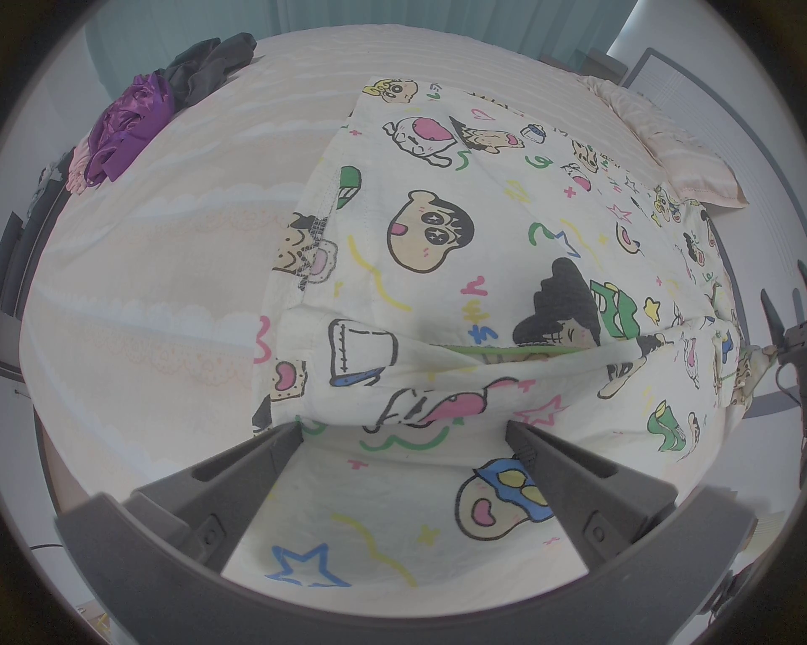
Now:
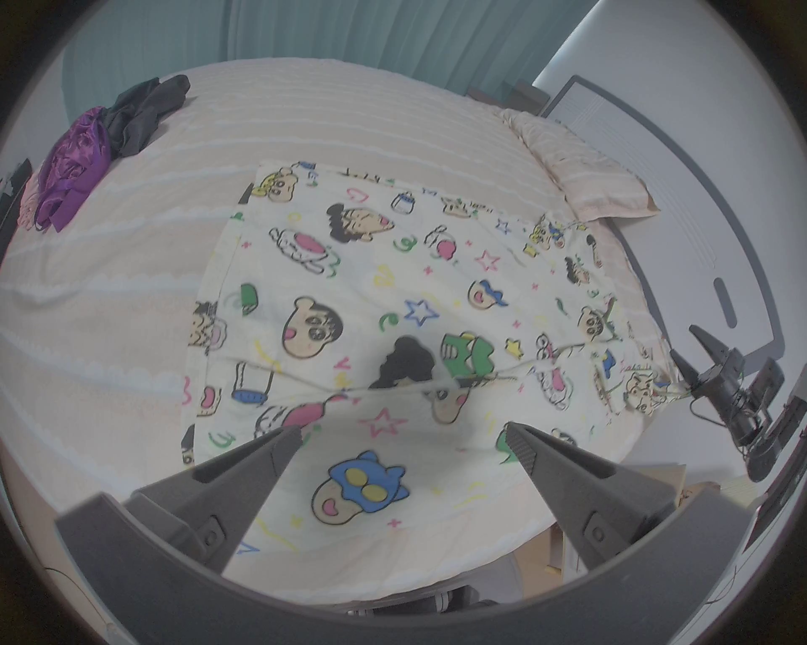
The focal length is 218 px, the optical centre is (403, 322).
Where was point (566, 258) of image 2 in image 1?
[685, 234]
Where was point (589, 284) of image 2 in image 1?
[703, 267]
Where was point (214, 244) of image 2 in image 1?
[320, 152]
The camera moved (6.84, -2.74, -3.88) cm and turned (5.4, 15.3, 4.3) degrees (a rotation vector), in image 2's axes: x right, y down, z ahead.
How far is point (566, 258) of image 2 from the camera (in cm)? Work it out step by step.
Match in image 1: (685, 234)
Lens distortion: too large to triangulate
Depth ~ 29.0 cm
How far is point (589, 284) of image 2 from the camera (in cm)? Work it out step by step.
Match in image 1: (703, 267)
Lens distortion: too large to triangulate
Depth ~ 28.8 cm
